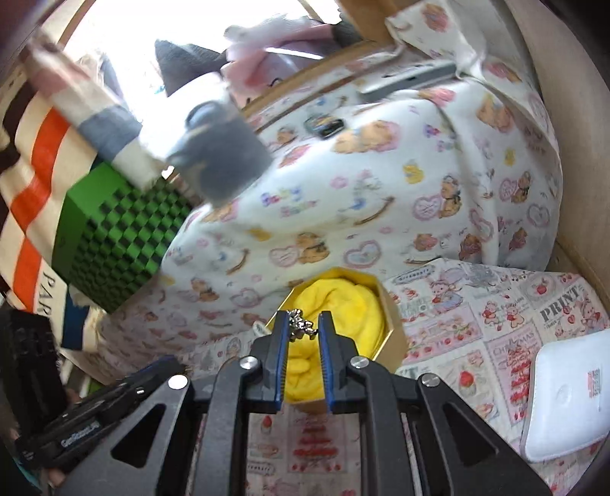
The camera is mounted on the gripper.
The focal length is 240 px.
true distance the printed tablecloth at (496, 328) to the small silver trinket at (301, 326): 15.6 cm
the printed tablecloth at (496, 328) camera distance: 13.2 cm
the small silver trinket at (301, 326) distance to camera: 12.0 cm
